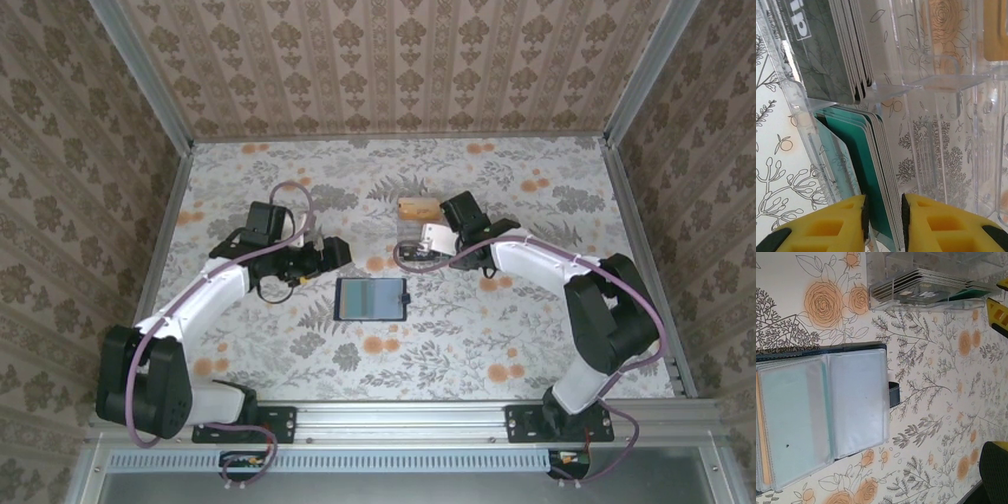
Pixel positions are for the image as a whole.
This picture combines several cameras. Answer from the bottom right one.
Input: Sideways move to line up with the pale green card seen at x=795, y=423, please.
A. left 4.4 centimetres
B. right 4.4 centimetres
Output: A.
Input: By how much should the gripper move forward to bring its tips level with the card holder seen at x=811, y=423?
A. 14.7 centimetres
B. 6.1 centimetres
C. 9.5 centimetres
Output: C.
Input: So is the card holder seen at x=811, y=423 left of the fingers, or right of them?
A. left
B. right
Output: A.
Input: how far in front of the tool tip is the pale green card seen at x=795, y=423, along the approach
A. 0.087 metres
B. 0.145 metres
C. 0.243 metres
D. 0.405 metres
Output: A.
